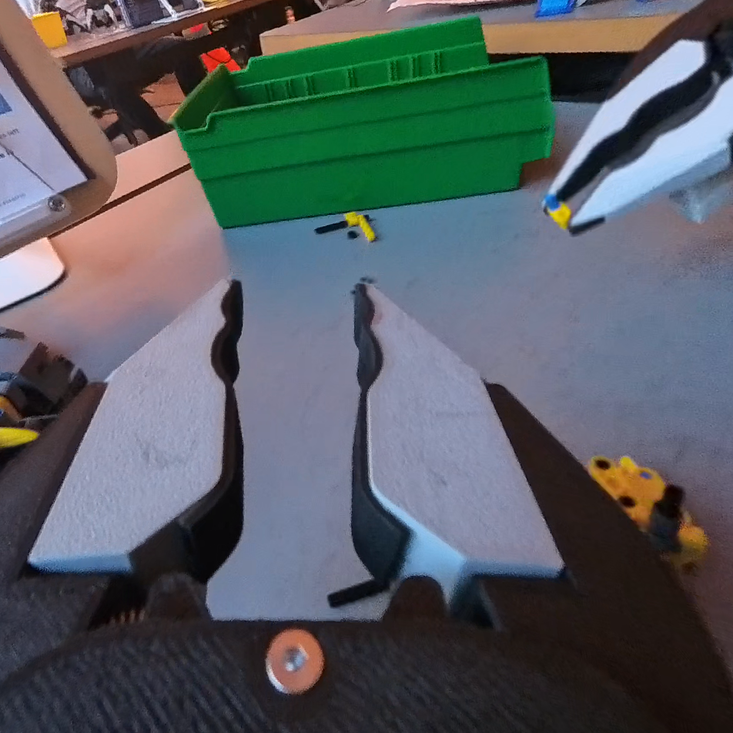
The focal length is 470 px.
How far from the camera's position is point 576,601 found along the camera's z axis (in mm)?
66

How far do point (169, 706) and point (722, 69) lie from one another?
33.0 centimetres

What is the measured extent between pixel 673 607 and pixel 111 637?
0.219 feet

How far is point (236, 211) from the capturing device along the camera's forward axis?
1.319 ft

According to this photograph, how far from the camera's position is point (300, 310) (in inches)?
12.57

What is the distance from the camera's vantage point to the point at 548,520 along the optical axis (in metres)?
0.075

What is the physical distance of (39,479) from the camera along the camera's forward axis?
0.069 meters

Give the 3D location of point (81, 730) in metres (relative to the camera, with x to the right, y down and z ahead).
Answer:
(-0.028, 0.034, 0.044)

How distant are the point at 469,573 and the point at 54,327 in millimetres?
370

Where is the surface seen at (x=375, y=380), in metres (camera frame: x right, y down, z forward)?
(0.001, 0.002, 0.097)

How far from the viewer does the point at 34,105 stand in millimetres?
322

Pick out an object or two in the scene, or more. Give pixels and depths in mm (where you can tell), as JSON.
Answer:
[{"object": "green bin", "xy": [365, 139], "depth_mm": 363}, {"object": "table", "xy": [622, 347], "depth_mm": 271}, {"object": "small yellow subassembly", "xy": [646, 499]}]

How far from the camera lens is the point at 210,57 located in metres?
2.615

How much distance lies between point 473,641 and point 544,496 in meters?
0.028

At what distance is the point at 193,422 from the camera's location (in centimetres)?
8.2
